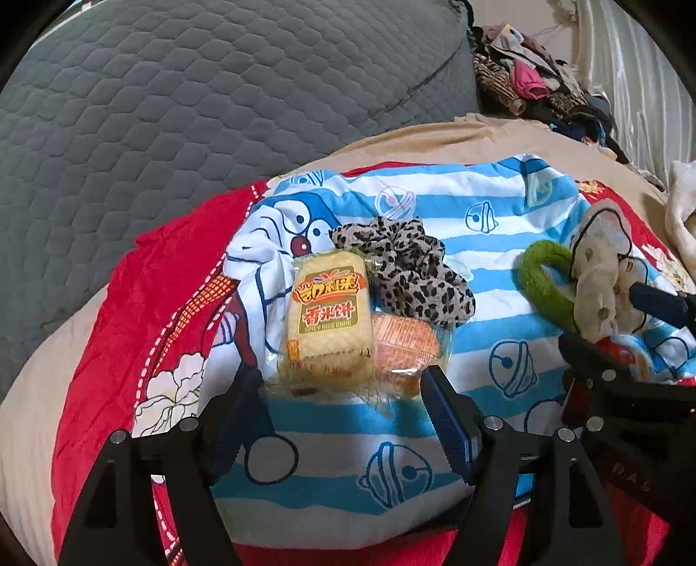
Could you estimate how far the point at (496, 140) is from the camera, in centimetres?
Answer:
47.8 cm.
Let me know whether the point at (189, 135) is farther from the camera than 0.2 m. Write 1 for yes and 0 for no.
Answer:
1
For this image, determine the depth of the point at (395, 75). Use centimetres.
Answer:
52.4 cm.
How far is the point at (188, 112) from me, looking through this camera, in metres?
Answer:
0.306 m.
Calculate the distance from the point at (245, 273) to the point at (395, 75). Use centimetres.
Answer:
70.6 cm.
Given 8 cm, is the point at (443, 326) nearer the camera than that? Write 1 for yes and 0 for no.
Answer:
0
